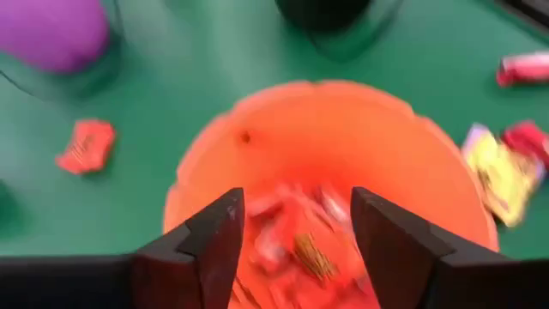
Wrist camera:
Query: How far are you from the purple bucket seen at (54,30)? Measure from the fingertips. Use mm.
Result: Distance is 444 mm.
